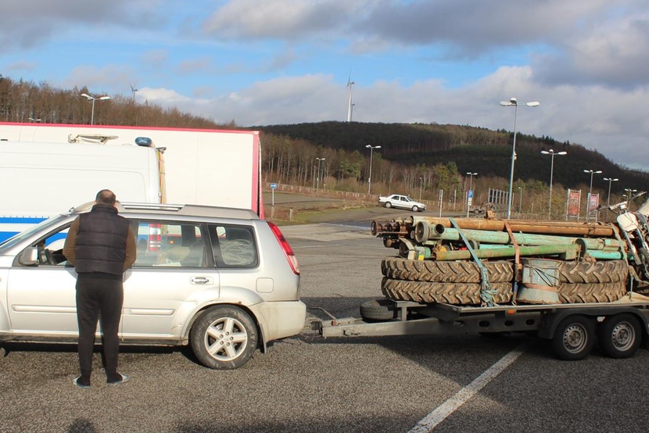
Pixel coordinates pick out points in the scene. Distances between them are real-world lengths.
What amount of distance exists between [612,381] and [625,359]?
1185 mm

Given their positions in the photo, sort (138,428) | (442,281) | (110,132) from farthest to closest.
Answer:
(110,132), (442,281), (138,428)

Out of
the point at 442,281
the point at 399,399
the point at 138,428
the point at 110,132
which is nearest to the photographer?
the point at 138,428

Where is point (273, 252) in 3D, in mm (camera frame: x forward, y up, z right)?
(7494, -370, -533)

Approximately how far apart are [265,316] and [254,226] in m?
0.96

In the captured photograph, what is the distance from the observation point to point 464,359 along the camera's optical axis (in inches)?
324

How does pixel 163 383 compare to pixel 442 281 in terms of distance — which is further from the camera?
pixel 442 281

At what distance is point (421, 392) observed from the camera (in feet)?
21.8

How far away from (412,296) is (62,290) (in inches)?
144

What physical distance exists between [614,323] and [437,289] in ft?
7.22

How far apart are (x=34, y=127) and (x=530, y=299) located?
11012 millimetres

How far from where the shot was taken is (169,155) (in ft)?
48.4

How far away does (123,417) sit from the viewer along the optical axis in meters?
5.46

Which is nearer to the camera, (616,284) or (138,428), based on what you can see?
(138,428)

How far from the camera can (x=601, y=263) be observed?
854 cm

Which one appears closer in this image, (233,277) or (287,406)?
(287,406)

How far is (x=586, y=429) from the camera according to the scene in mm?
5770

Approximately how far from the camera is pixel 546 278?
809 cm

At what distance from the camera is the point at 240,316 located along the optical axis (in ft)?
23.4

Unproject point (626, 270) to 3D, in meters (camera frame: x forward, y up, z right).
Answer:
(8.64, -0.64, 3.59)

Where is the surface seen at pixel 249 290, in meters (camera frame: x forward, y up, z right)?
(7.18, -0.74, -0.75)

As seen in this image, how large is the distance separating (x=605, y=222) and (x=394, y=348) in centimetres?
348

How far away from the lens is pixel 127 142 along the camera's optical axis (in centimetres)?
1433
